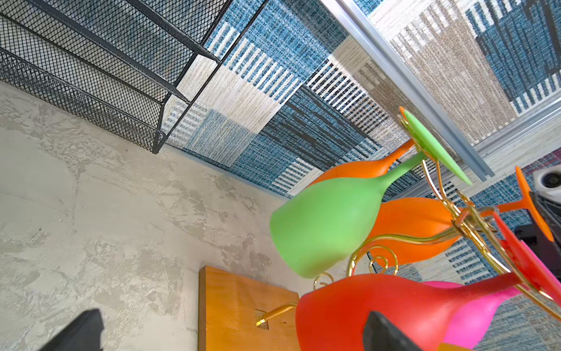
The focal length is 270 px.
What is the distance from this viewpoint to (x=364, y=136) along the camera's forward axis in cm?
73.6

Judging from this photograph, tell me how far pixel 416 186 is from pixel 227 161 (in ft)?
2.024

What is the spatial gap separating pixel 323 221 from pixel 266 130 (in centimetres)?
38.9

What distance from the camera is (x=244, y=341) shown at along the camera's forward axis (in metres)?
0.392

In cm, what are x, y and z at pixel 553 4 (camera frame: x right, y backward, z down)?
(48.0, -58.5, -28.8)

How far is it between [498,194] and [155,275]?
2.846 ft

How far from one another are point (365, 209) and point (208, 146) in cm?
42.4

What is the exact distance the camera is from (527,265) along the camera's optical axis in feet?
0.592

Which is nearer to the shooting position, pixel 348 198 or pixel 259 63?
pixel 348 198

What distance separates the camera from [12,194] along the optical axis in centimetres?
27.9

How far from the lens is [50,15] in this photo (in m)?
0.319

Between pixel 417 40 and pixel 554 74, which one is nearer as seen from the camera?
pixel 417 40

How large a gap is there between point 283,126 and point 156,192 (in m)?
0.322

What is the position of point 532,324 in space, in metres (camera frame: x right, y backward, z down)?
(0.536, -0.716, 0.304)

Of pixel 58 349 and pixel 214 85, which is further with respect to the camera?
pixel 214 85

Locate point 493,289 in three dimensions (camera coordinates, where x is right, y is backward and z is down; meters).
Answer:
(0.135, -0.207, 0.069)

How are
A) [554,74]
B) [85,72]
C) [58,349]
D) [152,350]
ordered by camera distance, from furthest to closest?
[554,74], [85,72], [152,350], [58,349]

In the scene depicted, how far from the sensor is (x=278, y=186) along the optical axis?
0.782 metres

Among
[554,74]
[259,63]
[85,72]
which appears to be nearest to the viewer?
[85,72]

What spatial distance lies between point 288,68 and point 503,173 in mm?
655

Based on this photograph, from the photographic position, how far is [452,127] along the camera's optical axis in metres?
0.645

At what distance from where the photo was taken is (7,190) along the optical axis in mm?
277

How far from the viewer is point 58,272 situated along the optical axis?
0.906 feet
